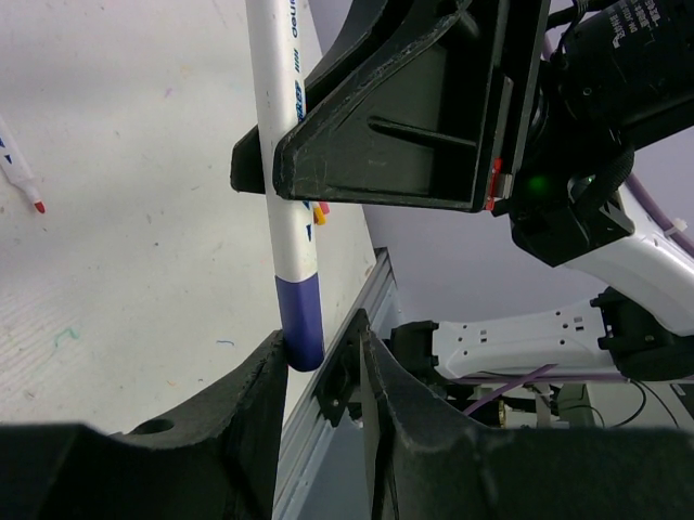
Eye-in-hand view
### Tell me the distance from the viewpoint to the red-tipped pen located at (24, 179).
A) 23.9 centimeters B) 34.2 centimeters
A

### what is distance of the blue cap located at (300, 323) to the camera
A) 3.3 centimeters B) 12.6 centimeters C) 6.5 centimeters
B

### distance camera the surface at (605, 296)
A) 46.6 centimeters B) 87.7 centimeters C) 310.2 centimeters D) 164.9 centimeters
A

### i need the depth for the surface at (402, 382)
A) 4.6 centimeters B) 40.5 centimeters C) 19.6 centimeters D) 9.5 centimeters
D

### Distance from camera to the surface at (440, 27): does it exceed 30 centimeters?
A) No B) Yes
A

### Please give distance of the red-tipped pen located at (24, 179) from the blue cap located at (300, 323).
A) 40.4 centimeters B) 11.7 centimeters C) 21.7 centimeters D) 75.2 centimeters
C

